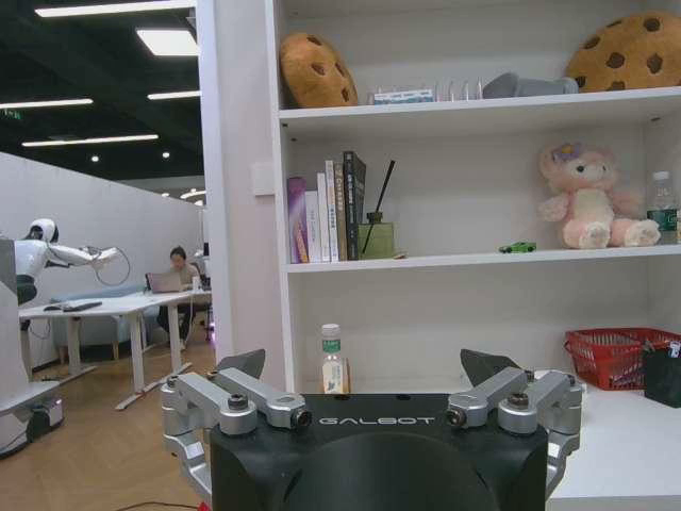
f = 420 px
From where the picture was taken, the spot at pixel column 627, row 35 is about 101 cm away.
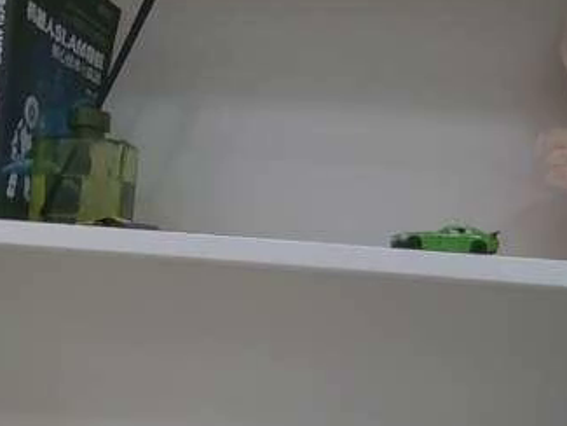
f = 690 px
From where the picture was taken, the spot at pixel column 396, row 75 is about 76 cm away.
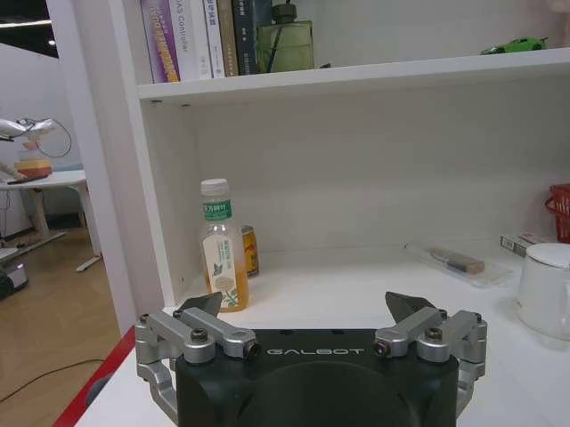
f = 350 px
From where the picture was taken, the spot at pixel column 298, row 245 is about 79 cm away.
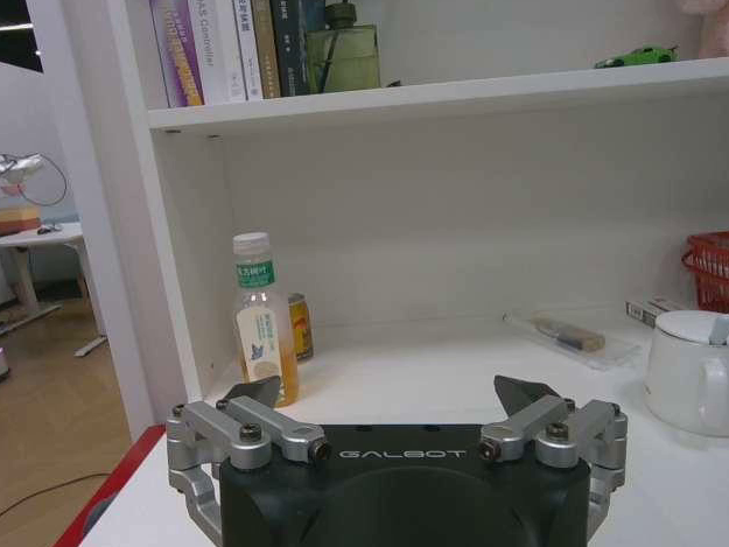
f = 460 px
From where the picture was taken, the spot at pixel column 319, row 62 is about 58 cm away.
